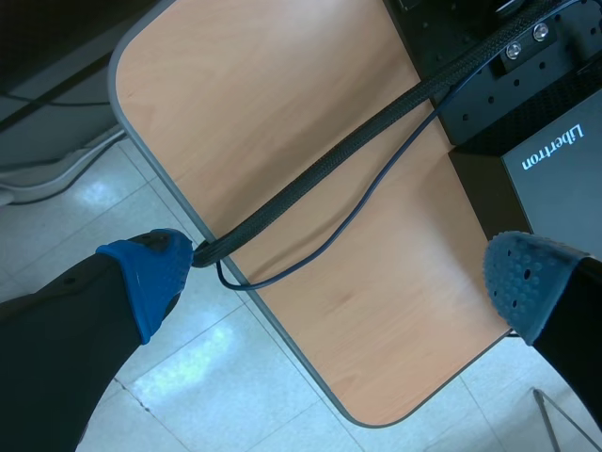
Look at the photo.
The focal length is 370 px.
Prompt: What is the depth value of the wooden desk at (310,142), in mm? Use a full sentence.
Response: The camera sees the wooden desk at (310,142) at a depth of 334 mm.

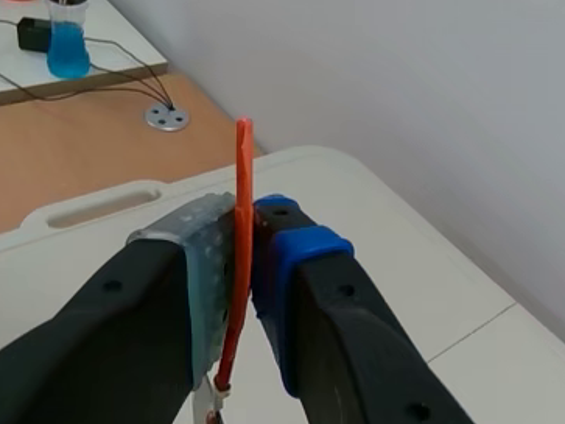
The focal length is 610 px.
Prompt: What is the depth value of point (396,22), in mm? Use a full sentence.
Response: The camera sees point (396,22) at a depth of 717 mm.

